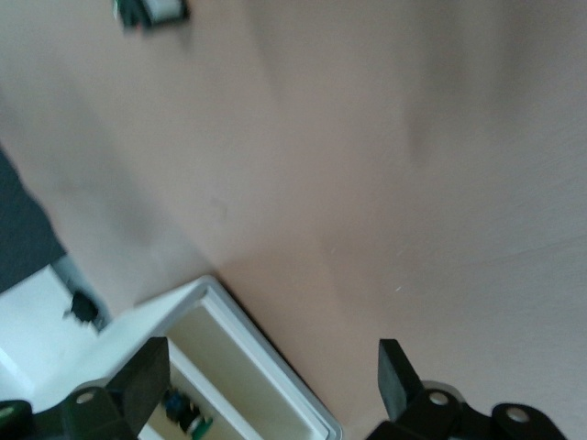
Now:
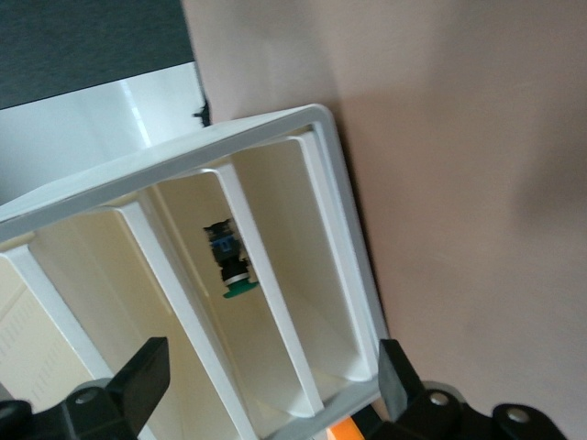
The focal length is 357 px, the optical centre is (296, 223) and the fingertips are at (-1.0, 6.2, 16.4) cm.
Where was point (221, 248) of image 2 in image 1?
[173, 408]
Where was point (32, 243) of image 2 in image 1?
out of view
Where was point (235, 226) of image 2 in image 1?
[182, 379]
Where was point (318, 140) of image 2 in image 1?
[215, 297]
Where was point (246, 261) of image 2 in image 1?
[196, 406]
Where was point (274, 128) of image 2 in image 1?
[185, 303]
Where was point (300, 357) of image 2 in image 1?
out of view
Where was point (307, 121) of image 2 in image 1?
[203, 288]
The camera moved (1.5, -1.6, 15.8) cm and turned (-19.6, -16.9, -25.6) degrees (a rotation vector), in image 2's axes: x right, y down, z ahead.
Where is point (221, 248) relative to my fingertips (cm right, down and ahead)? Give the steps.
Same point in image 1: (173, 408)
Lens distortion: small
Without the rotation = (173, 408) rotated by (19.6, 16.9, 25.6) degrees = (254, 230)
Parallax in x = 254 - 221 = 33 px
Pixels from centre = 254 - 296 = -42 px
Depth = (focal length * move right - pixels from centre * move ahead) / parallax = (357 * 1.5 - (-42) * 15.8) / 33 = (535.5 - (-663.6)) / 33 = 1199.1 / 33 = 36.3 cm
Right of the camera = (x - centre x) * depth / focal length = (221 - 296) * 36.3 / 357 = -7.6 cm
Down from the camera = (y - centre y) * depth / focal length = (248 - 223) * 36.3 / 357 = 2.5 cm
From the fingertips = (right, down, depth) - fingertips = (-7.6, 2.5, 36.3) - (-1.0, 6.2, 16.4) = (-6.6, -3.7, 19.9) cm
Between the fingers? no
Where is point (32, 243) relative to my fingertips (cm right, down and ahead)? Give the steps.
Same point in image 1: out of view, so can't triangulate
Estimated depth ~ 21.8 cm
Right of the camera ~ -16.3 cm
Down from the camera ~ 1.2 cm
From the fingertips = (right, down, depth) - fingertips = (-16.3, 1.2, 21.8) - (-1.0, 6.2, 16.4) = (-15.3, -5.0, 5.4) cm
Between the fingers? no
